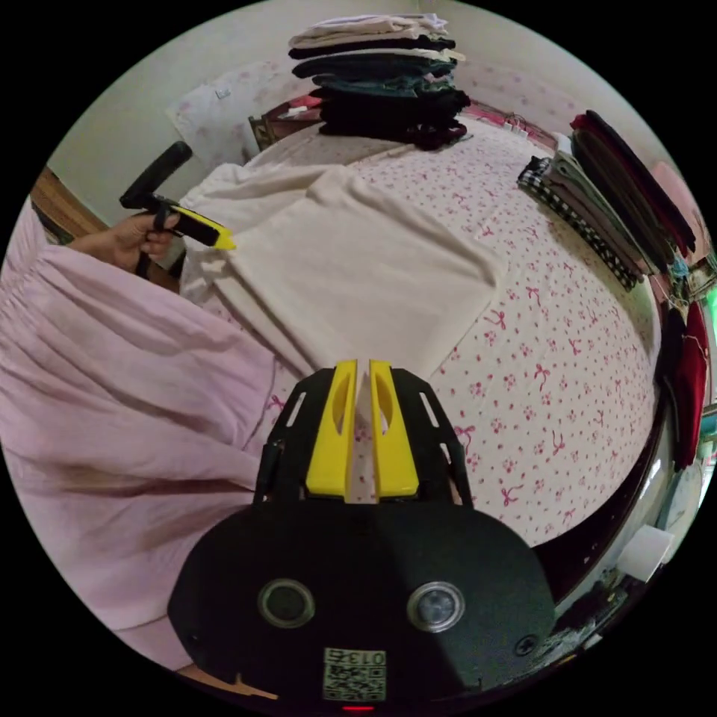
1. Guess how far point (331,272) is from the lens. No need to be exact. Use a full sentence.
From the lens, point (331,272) is about 26 cm away.
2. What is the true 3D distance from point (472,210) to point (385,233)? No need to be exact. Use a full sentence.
A string stretched from point (472,210) to point (385,233) would measure 18 cm.
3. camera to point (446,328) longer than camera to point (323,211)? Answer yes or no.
no
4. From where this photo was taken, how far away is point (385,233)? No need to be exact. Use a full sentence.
The range from the camera to point (385,233) is 27 cm.
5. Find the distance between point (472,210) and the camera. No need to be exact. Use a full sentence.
The camera sees point (472,210) at a depth of 28 cm.
